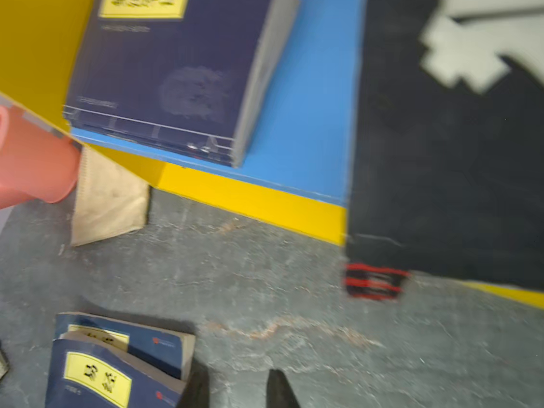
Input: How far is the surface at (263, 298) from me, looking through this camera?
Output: 332 mm
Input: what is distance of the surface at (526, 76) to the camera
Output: 92 mm
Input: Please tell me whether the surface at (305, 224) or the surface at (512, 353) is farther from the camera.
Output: The surface at (305, 224)
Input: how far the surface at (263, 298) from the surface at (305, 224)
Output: 81 mm
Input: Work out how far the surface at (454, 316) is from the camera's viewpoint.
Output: 279 mm
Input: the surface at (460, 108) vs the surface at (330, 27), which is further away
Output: The surface at (330, 27)
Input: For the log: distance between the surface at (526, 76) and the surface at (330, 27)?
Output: 160 mm
